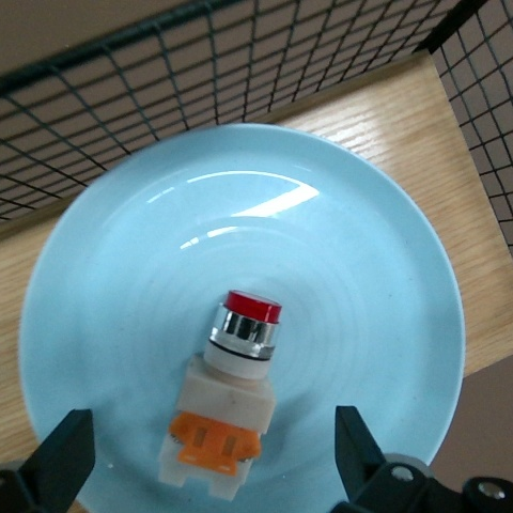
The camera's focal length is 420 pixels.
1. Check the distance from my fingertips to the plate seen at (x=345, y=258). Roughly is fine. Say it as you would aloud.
ninety-four millimetres
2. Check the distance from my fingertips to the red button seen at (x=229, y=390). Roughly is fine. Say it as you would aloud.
twelve millimetres
